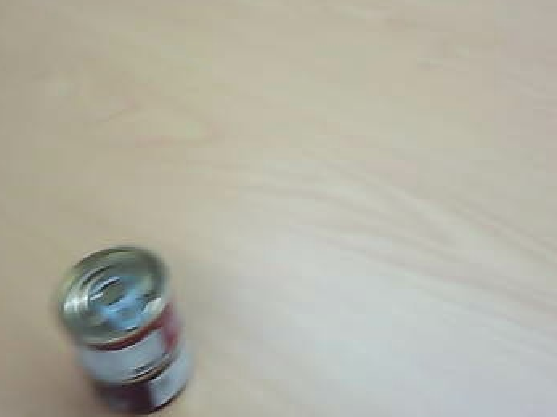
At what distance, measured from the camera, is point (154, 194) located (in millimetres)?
484

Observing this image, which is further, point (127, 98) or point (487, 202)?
point (127, 98)

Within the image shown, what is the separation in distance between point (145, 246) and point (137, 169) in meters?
0.071

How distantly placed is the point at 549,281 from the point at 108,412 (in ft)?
0.837

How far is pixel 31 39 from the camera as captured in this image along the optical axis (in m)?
0.619

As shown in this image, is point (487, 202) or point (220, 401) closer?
point (220, 401)

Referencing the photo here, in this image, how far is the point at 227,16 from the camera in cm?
62.5

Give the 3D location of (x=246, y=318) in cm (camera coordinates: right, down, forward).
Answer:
(-1.8, 6.3, 41.6)

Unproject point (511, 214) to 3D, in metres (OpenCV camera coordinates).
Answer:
(0.144, 0.003, 0.459)

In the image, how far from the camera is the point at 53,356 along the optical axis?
15.88 inches

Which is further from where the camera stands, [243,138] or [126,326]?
[243,138]

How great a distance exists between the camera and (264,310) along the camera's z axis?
41.9 cm

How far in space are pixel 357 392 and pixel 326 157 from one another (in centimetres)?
17.6

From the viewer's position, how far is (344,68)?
1.865ft

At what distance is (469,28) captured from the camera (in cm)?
59.4

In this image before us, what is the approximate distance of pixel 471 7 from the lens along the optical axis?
0.614m

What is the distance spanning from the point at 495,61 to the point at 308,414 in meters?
0.324

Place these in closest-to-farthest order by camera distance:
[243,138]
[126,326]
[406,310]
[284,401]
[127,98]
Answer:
[126,326] → [284,401] → [406,310] → [243,138] → [127,98]

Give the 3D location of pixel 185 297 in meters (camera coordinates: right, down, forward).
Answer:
(-0.055, 0.052, 0.427)

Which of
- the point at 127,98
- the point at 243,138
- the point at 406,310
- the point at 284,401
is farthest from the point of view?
the point at 127,98

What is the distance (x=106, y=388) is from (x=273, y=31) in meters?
0.353

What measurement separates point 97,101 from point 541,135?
0.324 metres

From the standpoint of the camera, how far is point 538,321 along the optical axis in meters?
0.406
